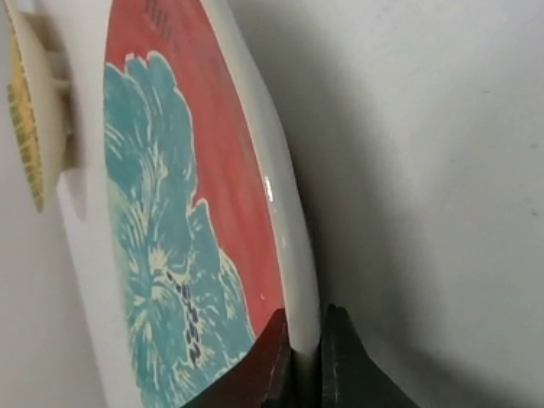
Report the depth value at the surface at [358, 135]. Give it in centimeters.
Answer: 13.7 centimeters.
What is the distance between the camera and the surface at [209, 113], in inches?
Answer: 7.2 inches.
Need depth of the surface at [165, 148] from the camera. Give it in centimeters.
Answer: 22.4 centimeters.
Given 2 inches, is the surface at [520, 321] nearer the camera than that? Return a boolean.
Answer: False
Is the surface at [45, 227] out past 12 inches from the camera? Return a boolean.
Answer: True
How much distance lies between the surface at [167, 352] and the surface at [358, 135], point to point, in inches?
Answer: 6.1 inches.
